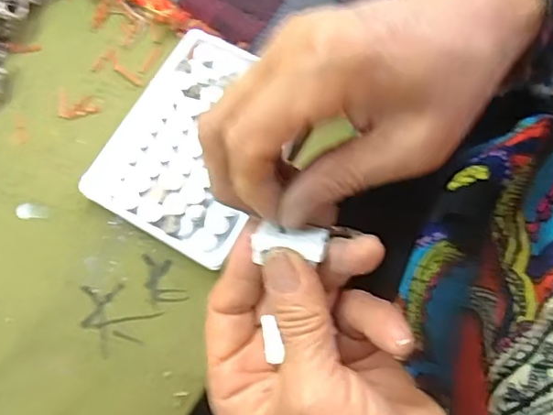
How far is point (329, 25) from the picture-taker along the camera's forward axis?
0.578ft

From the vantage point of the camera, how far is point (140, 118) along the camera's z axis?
0.321 m

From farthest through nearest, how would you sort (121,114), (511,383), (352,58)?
(121,114), (511,383), (352,58)

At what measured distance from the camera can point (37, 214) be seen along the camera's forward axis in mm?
309

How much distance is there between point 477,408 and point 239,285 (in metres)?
0.163

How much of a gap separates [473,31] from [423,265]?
0.247 meters

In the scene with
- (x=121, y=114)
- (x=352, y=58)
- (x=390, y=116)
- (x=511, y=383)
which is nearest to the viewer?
(x=352, y=58)

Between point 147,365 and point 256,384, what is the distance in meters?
0.089

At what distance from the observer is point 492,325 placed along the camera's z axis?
0.320 meters

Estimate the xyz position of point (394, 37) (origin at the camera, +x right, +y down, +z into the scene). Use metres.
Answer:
(0.038, -0.056, 0.182)

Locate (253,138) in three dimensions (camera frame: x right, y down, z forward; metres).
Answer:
(-0.008, -0.024, 0.186)

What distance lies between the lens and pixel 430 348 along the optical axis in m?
0.401

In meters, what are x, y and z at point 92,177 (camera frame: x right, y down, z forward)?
(-0.108, -0.018, 0.304)

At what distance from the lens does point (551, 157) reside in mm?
313

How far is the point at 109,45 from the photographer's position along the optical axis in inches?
13.79

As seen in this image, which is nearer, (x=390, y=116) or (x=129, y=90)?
(x=390, y=116)

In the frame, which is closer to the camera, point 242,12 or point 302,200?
point 302,200

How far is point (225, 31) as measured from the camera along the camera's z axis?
34.3cm

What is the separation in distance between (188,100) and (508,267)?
0.201 metres

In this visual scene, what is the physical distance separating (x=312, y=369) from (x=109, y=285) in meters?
0.146

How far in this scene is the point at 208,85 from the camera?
0.331 m

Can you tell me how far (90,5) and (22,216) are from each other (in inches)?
6.31
